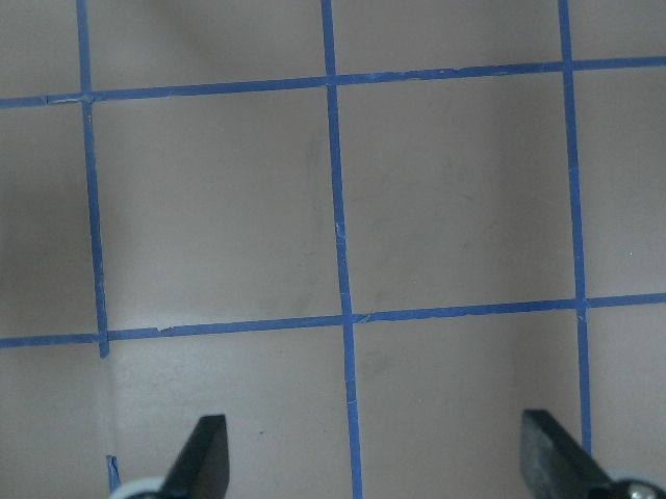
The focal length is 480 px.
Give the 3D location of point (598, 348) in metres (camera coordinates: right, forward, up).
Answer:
(0.268, 0.492, -0.101)

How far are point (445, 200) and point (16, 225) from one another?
43.1 cm

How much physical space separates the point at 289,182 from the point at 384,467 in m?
0.305

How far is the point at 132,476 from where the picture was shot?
49.1 centimetres

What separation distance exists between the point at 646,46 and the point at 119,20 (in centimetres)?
52.8

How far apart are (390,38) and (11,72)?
1.239 feet

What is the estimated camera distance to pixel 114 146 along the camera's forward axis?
48.1cm

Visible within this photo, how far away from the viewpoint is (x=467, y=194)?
1.594ft

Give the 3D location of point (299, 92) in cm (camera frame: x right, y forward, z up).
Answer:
(-3.6, 48.1, 15.7)

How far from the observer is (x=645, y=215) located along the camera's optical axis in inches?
19.22

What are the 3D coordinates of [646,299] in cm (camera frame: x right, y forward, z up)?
(31.7, 49.1, -5.1)

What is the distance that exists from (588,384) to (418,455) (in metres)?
0.188

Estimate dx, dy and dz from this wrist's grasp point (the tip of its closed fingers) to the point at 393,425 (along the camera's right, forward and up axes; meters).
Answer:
(0.048, 0.332, -0.122)

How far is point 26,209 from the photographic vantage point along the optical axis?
1.581 ft

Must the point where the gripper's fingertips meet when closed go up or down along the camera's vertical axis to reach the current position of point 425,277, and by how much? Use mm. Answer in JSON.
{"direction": "up", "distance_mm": 30}

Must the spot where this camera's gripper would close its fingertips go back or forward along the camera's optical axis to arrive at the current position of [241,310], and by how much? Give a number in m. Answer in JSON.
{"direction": "forward", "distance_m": 0.327}

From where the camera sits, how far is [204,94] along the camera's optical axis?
1.576ft

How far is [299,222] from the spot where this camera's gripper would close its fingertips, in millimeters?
339

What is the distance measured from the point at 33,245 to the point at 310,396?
316 millimetres

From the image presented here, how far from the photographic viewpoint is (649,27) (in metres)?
0.483

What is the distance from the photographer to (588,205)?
19.19 inches

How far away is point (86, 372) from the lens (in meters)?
0.487
